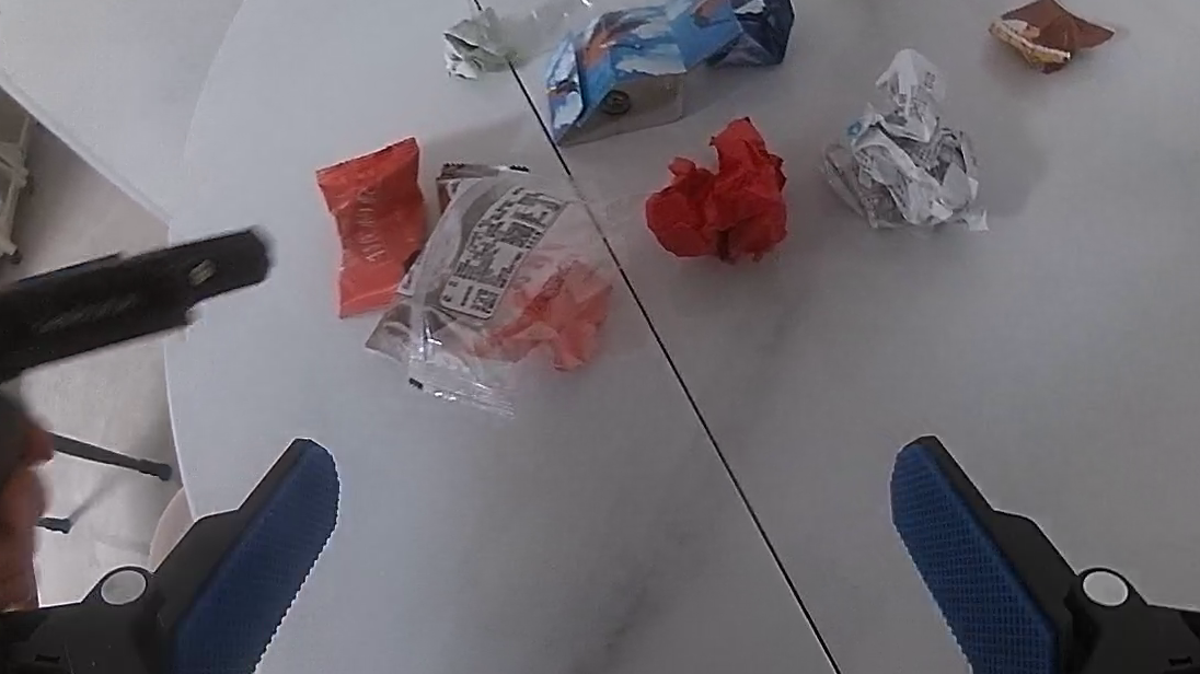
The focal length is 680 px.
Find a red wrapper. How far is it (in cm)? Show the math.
Location: (726, 215)
Opposite edges: (661, 245), (781, 166)
Size in pixels = sqrt((781 - 661)**2 + (245 - 166)**2) = 144 px
Real size ~ 5.2 cm
Depth = focal length * real size / size in pixels = 680 * 5.2 / 144 = 24.6 cm
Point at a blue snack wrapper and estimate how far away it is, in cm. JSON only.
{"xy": [763, 2], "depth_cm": 28.2}
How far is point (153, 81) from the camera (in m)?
1.05
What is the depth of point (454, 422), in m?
0.26
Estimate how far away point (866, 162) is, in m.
0.23
